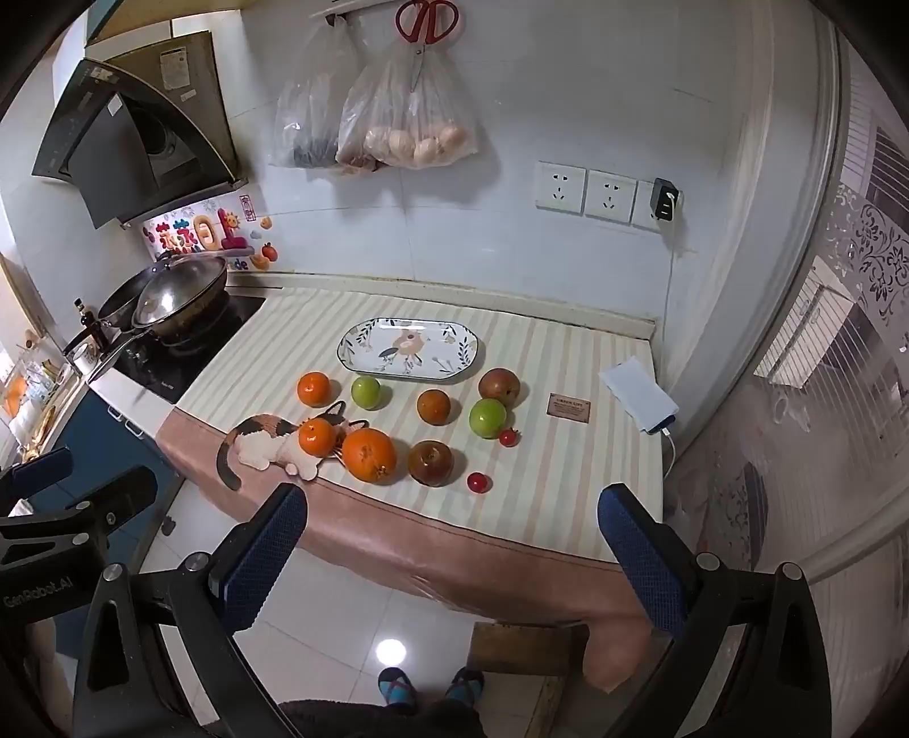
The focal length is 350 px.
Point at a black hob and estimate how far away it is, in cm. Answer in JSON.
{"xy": [162, 365], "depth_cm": 73.5}
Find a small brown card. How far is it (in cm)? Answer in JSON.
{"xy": [569, 408], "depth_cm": 58.1}
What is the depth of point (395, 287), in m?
0.808
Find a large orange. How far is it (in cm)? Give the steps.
Pixel: (367, 452)
Opposite edges: (369, 428), (369, 482)
Size in the image = 482 − 428 = 54 px
Physical size ≈ 7.8 cm
Depth = focal length × physical size ÷ size in the image = 350 × 7.8 ÷ 54 = 50.6 cm
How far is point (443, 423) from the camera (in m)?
0.576
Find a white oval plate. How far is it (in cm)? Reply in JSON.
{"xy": [390, 347], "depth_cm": 69.8}
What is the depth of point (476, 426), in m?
0.533
